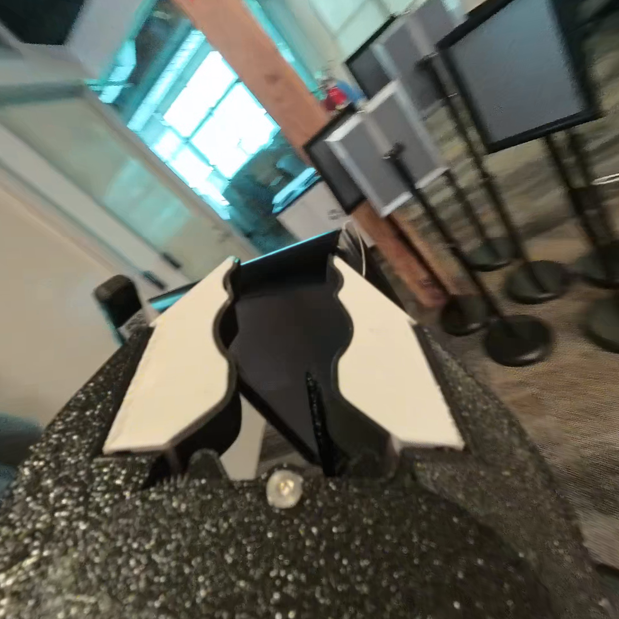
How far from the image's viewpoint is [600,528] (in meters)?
0.910

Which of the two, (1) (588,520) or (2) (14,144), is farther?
(2) (14,144)

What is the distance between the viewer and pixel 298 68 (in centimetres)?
417.8

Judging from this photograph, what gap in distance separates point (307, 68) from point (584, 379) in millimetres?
5000

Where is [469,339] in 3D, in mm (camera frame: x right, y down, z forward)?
(734, 132, 1514)

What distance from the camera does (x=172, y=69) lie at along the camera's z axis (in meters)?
4.094

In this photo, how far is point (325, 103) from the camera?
4.061 feet

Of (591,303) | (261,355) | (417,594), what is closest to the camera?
(417,594)

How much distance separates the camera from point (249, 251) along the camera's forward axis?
294.7cm

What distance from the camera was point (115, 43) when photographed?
2.135 metres

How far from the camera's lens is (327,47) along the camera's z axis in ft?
14.901

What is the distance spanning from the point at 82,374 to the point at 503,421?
1698 mm

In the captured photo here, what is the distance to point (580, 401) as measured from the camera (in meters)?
1.107

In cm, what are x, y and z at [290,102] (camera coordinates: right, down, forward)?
(-8.2, -82.9, 118.9)

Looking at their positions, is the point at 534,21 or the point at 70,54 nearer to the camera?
the point at 534,21

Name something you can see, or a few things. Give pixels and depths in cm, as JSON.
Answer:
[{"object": "wooden pillar", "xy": [258, 52], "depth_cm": 108.8}]

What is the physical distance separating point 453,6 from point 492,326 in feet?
3.839

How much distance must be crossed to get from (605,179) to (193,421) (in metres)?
2.183
